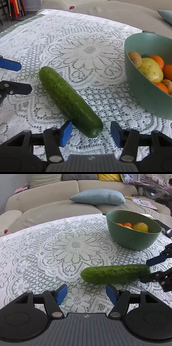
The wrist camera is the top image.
Judging by the image, how wide do you think the cucumber near x=70, y=101 is (centimeters)? Return JSON.
=> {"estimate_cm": 3.3}
The green bowl near x=156, y=102 — depth (centimeters)? Return JSON.
=> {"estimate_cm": 14.6}
What's farther from the viewpoint: the cucumber near x=70, y=101 or the paler yellow fruit near x=151, y=70? Return JSON.
=> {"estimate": "paler yellow fruit"}
